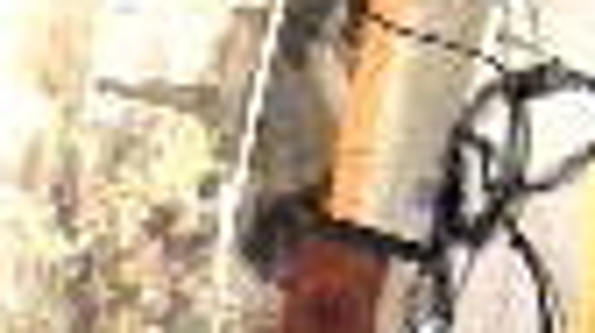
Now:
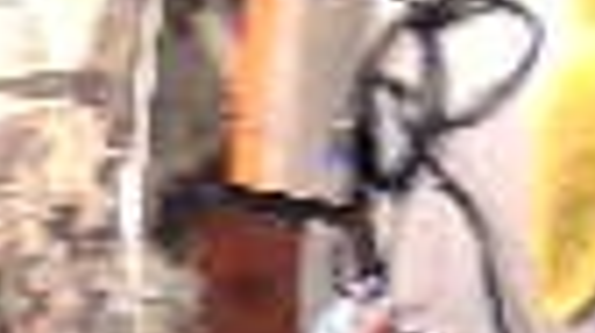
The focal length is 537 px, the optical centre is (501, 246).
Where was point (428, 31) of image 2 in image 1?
[518, 99]
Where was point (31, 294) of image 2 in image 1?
[120, 285]
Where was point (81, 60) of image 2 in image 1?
[197, 75]
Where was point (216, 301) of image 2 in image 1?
[295, 319]
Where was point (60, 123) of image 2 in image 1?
[170, 131]
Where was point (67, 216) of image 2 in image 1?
[165, 218]
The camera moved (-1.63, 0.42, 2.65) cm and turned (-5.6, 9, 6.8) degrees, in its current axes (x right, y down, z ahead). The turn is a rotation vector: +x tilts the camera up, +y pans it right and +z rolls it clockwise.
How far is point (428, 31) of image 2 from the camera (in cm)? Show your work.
In image 1: (518, 99)
Lens distortion: too large to triangulate
Estimated depth ≈ 43.2 cm
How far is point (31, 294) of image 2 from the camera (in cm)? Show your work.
In image 1: (120, 285)
Lens distortion: too large to triangulate
Estimated depth ≈ 255.7 cm
